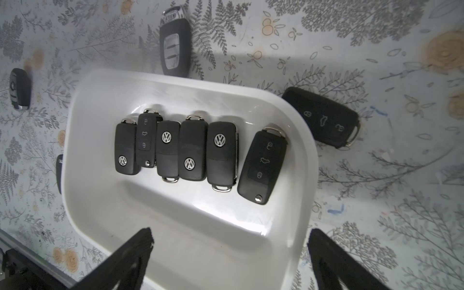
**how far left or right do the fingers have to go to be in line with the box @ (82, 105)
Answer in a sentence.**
The off-center distance of the box @ (82, 105) from the gripper centerline is 16.2cm to the left.

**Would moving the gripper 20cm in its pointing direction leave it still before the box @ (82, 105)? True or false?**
false

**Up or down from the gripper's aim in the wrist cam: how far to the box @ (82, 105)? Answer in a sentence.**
From the hand camera's perspective, the box @ (82, 105) is offset from the gripper centerline by 4.4cm up.

